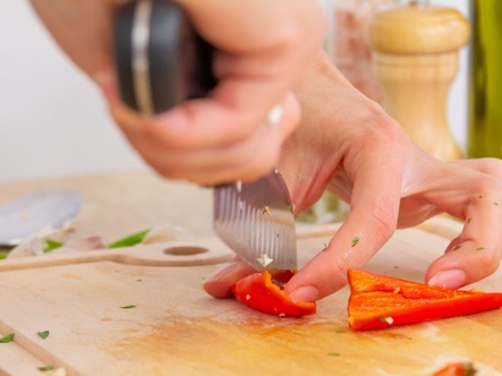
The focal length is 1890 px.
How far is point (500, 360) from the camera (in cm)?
80.3
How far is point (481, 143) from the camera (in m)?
1.149
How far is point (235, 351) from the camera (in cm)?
81.6
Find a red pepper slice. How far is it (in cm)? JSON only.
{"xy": [409, 301], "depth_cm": 85.5}
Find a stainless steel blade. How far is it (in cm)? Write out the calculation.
Pixel: (257, 222)
Opposite edges: (235, 184), (284, 268)
Size in the image = √((284 − 235)² + (268 − 184)²) = 97 px
Real size ≈ 4.6 cm
Depth = focal length × real size / size in the image = 1890 × 4.6 / 97 = 89.6 cm
